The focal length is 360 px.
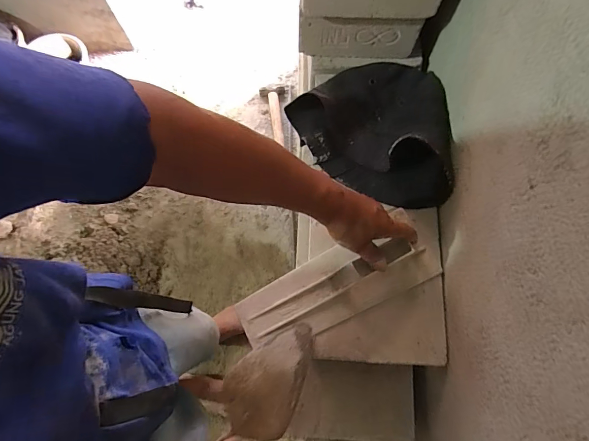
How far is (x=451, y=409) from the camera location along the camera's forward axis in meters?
0.489

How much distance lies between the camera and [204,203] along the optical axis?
4.148 ft

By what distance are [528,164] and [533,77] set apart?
0.082 metres

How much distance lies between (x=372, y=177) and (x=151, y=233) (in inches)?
37.58

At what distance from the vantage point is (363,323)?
520 millimetres

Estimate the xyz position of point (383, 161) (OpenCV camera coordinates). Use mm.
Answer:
(140, -93, 574)

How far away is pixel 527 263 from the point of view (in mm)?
340

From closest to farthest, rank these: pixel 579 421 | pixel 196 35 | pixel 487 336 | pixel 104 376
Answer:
pixel 579 421
pixel 104 376
pixel 487 336
pixel 196 35

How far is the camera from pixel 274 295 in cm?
53.7

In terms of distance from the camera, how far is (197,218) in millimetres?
1265

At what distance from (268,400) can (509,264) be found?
31.0 centimetres

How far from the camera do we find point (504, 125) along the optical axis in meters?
0.393

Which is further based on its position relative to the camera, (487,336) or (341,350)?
(341,350)

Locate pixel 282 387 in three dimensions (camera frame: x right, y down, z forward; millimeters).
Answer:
(-15, 208, 452)

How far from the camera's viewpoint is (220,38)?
5.369ft

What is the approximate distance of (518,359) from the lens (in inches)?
13.69

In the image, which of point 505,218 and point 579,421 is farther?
point 505,218

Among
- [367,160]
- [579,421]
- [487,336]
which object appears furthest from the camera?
[367,160]

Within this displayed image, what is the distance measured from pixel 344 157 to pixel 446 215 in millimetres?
180

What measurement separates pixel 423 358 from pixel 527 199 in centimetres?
26.8

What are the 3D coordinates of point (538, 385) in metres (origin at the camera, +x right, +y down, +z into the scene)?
(0.213, 0.144, 0.316)

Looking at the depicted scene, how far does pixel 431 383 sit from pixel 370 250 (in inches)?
9.38
